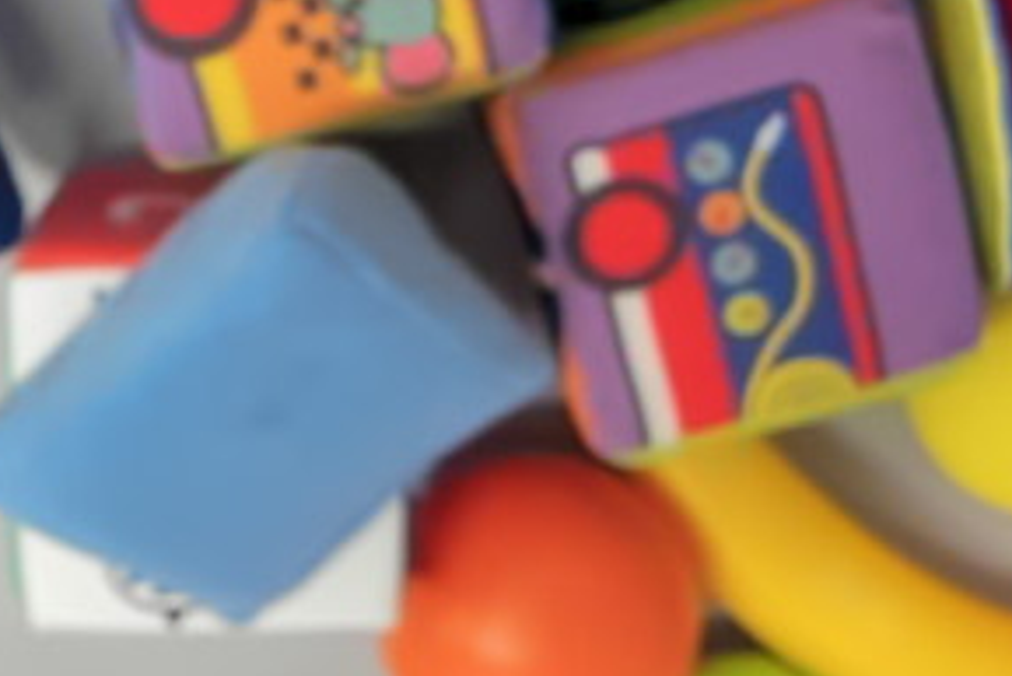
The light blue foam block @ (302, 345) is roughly 8.1 cm across.
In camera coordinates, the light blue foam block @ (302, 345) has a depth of 28.2 cm.
